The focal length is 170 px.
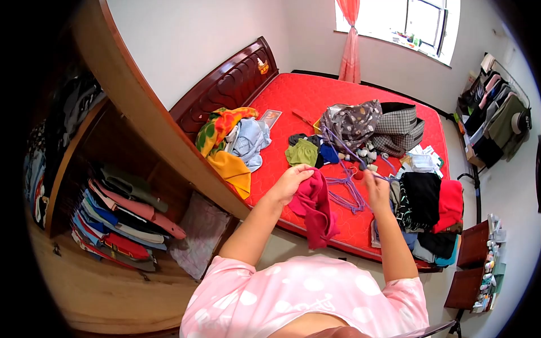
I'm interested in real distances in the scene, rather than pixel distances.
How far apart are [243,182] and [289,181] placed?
1.001 meters

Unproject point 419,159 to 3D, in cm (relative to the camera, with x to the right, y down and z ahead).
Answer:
(120.1, -9.0, 102.4)

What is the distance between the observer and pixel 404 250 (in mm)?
296

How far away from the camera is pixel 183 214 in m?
1.643

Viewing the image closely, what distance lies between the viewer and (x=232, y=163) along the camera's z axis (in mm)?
1299

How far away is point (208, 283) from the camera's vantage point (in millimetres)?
262

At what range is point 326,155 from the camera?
1.260m

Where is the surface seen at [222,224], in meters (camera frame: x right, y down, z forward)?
(-0.452, 0.507, 1.506)

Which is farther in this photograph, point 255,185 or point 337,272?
point 255,185

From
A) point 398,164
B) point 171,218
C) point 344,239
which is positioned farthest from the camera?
point 171,218

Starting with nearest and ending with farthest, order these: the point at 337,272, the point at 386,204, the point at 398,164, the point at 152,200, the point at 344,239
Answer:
the point at 337,272
the point at 386,204
the point at 152,200
the point at 344,239
the point at 398,164

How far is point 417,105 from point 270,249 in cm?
233.4

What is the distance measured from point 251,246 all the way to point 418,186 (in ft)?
2.860

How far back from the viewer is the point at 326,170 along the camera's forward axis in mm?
1270

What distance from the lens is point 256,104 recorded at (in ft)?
6.049

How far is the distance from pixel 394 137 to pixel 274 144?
0.998 meters

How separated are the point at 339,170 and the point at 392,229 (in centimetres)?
94.0

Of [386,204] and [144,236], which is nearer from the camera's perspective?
[386,204]

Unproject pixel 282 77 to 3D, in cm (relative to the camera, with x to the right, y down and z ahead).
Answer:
(13.1, -117.3, 199.5)

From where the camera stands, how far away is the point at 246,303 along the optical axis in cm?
20.9

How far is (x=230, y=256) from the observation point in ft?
1.239

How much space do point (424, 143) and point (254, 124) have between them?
162.0cm
